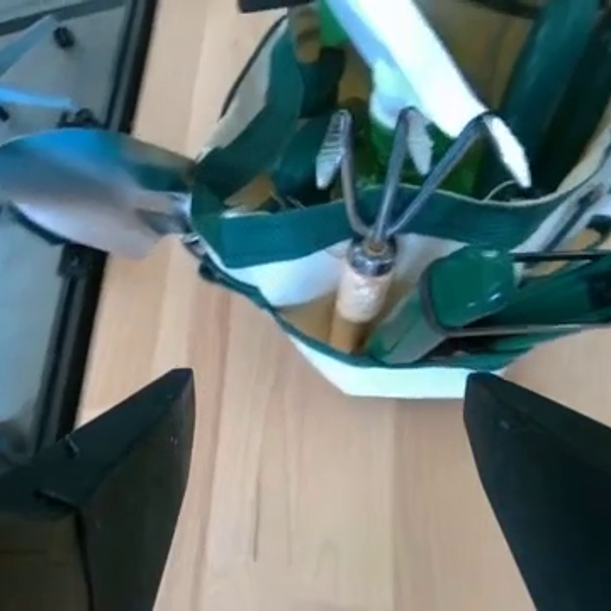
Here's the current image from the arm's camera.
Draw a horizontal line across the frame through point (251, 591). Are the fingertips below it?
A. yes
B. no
B

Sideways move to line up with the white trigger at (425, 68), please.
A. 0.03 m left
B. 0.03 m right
B

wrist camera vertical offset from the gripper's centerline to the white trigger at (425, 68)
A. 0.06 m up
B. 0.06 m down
A

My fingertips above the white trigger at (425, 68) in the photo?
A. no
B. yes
A

